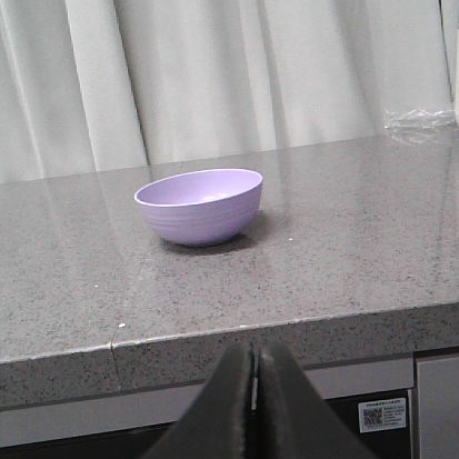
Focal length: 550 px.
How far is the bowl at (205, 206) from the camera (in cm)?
54.1
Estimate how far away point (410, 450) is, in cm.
47.8
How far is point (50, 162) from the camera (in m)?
1.005
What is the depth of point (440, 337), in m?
0.417
